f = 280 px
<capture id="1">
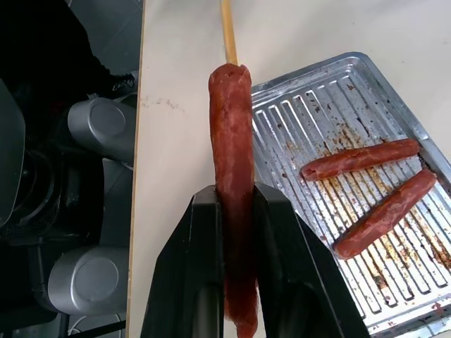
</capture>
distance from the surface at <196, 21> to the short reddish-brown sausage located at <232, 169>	26.9 cm
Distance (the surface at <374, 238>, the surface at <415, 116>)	11.1 cm
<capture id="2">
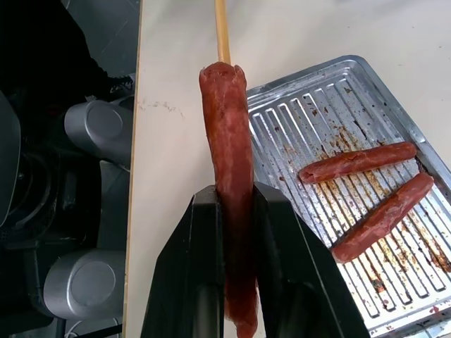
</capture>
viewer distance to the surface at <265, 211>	7.5 cm
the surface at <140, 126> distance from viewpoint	26.5 cm
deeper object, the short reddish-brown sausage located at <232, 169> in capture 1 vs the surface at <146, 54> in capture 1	The surface at <146, 54> in capture 1
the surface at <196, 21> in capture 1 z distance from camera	29.8 cm
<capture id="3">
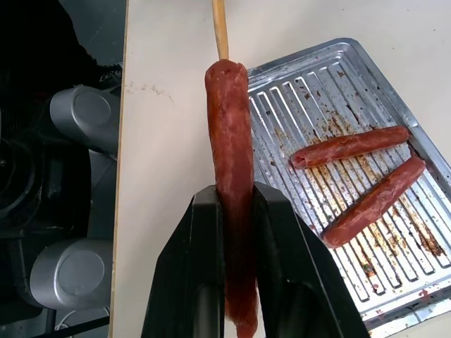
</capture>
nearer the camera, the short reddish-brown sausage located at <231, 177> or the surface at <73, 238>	The short reddish-brown sausage located at <231, 177>
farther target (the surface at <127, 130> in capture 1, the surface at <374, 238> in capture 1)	The surface at <127, 130> in capture 1
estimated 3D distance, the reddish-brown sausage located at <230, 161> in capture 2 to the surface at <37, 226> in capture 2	33.2 cm
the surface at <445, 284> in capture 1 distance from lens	19.5 cm
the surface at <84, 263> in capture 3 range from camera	34.0 cm
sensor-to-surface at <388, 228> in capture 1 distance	19.7 cm
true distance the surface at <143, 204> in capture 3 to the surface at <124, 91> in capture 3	11.2 cm
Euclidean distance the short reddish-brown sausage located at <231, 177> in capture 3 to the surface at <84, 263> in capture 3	32.6 cm
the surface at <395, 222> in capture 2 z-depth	19.8 cm
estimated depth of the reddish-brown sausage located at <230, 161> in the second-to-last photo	8.7 cm
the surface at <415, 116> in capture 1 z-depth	22.6 cm
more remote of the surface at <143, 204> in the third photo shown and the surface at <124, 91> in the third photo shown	The surface at <124, 91> in the third photo shown
